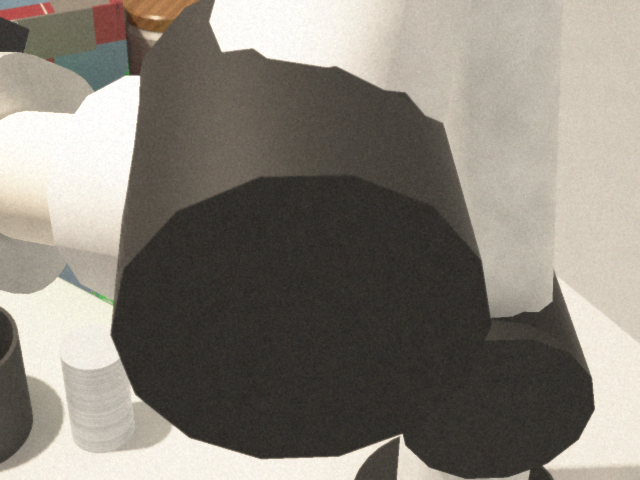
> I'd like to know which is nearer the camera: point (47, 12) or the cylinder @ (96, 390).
the cylinder @ (96, 390)
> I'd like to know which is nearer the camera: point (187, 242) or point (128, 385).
point (187, 242)
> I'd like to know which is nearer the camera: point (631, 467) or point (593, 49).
point (631, 467)
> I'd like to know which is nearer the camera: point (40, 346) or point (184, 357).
point (184, 357)
